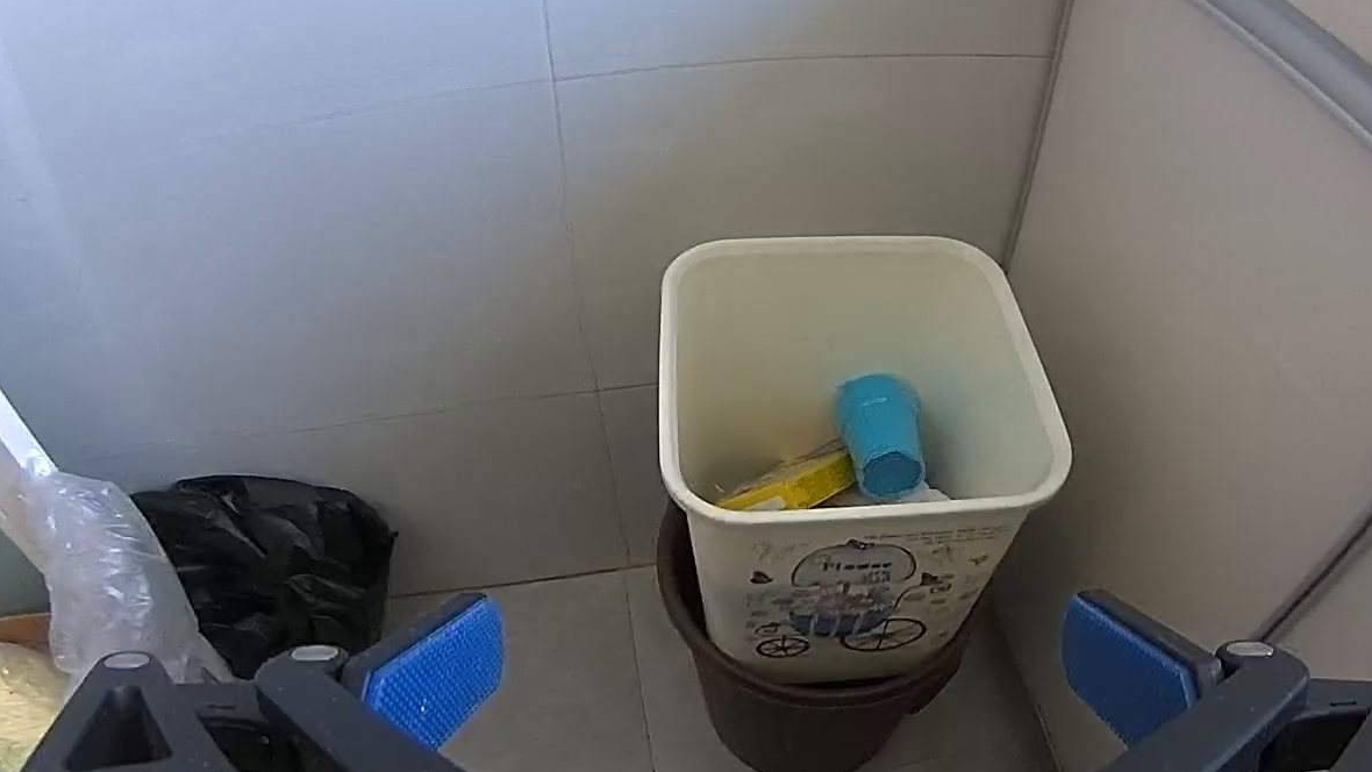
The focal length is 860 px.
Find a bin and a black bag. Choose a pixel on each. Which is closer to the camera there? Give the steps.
Bin: pixel (812, 595), depth ≈ 46.5 cm
Black bag: pixel (281, 564), depth ≈ 64.8 cm
Compare the depths: 46.5 < 64.8
Closer to the camera: bin
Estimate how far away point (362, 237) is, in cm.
54.4
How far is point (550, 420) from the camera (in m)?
0.712
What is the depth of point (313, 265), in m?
0.548
